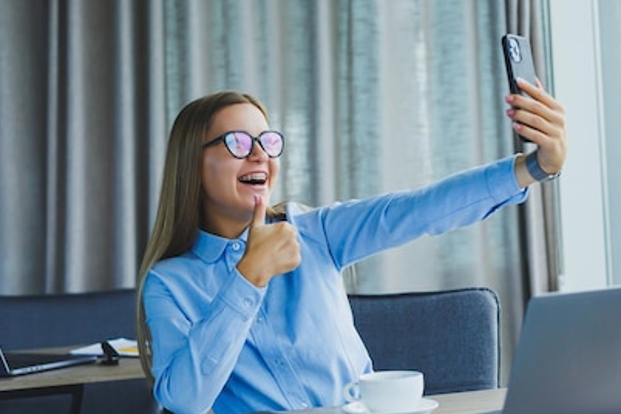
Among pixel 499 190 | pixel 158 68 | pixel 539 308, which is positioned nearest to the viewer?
pixel 539 308

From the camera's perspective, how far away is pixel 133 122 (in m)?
3.82

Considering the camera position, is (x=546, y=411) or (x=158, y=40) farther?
(x=158, y=40)

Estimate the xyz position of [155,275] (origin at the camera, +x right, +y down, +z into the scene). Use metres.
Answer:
(-0.28, 0.12, 1.95)

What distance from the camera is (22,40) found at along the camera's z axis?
3821 millimetres

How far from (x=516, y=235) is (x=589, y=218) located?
1.11 feet

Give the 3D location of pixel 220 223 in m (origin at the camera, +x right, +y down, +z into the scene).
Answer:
(-0.17, 0.03, 2.09)

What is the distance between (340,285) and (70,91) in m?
1.92

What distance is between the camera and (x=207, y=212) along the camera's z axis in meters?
2.10

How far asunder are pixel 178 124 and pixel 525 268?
220 cm

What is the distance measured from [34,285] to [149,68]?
33.7 inches

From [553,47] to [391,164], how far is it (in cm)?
73

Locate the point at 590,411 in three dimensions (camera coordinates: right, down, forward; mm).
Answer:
(365, 266, 1398)

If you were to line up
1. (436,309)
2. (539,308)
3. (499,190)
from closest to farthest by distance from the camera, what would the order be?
1. (539,308)
2. (499,190)
3. (436,309)

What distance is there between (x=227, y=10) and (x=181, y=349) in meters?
2.36

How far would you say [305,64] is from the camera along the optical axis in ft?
13.1

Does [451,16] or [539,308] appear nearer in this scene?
[539,308]

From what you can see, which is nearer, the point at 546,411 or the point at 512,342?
the point at 546,411

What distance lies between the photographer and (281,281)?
2.01m

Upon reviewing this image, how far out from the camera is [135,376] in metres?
2.40

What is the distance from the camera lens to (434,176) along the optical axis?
402cm

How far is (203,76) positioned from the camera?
3882 mm

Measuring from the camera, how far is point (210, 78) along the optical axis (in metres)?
3.93
